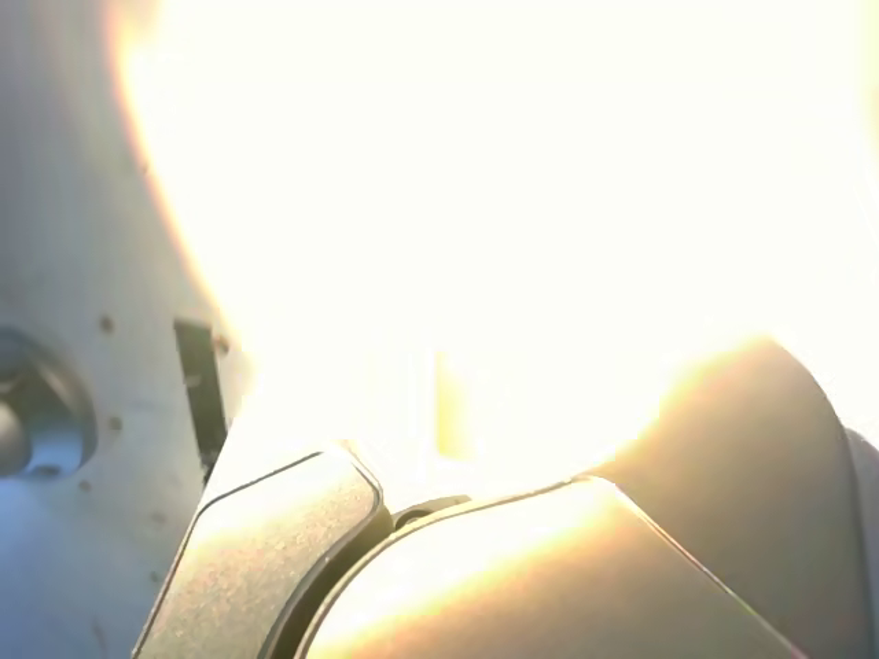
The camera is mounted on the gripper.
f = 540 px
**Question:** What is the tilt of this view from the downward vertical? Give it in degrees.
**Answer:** 30 degrees

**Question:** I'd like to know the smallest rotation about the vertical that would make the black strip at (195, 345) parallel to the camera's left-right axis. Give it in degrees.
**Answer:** 87 degrees

